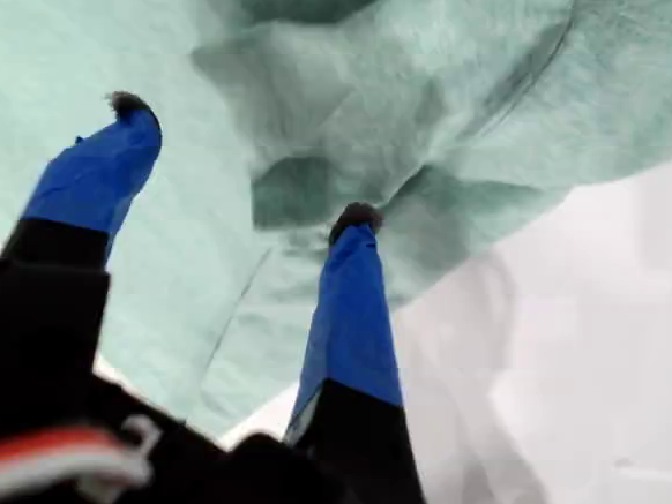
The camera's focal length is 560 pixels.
Determine the additional camera distance of pixel [119, 353] over pixel [607, 263].
1) 3.1 inches
2) 5.0 inches
2
Give me the range from the camera to pixel [111, 45].
1) 3.6 inches
2) 5.5 inches
3) 2.4 inches
4) 8.4 inches
4
Relative to the camera, is pixel [154, 318] farther off than pixel [636, 367]?
1) No
2) Yes
2
Could you tell me how far apart pixel [154, 318] and pixel [119, 353] really are?
1) 2.8 inches
2) 1.7 inches
2
